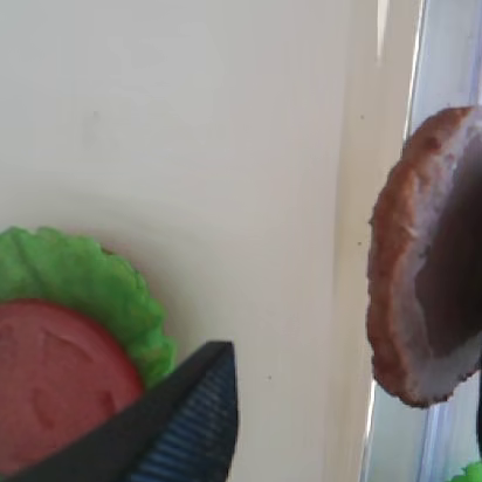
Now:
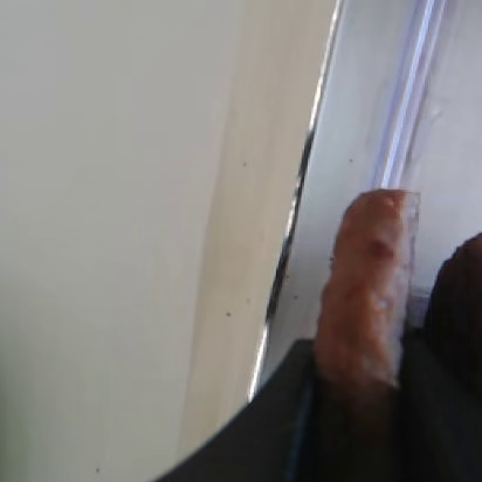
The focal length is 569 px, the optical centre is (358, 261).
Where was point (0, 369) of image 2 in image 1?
[193, 300]
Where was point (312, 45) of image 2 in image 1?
[408, 13]
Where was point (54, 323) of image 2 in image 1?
[229, 261]
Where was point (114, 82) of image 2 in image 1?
[259, 68]
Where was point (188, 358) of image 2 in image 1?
[330, 282]
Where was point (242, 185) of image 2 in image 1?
[361, 136]
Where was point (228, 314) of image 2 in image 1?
[358, 243]
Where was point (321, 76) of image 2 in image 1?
[417, 38]
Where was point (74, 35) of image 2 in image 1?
[228, 36]
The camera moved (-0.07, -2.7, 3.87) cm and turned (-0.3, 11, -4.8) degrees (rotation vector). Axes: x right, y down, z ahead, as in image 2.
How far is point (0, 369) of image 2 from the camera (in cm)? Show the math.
In image 1: (193, 300)
Lens distortion: small
Corrected for the turn = (193, 300) rotated by (0.3, -11, 4.8) degrees = (63, 280)
Shift in y = 280 - 369 = -89 px
Pixels from centre = 280 - 261 = 19 px
Depth = (focal length · move down - pixels from centre · move ahead) / shift = (569 · (-2.7) - 19 · 3.87) / (-89) = (-1536.3 - 73.53) / (-89) = -1609.83 / (-89) = 18.1 cm
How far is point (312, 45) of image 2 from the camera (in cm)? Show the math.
In image 1: (408, 13)
Lens distortion: small
Corrected for the turn = (408, 13) rotated by (0.3, -11, 4.8) degrees = (319, 10)
Shift in y = 10 - 45 = -35 px
Pixels from centre = 10 - 261 = -251 px
Depth = (focal length · move down - pixels from centre · move ahead) / shift = (569 · (-2.7) - (-251) · 3.87) / (-35) = (-1536.3 - (-971.37)) / (-35) = -564.93 / (-35) = 16.1 cm
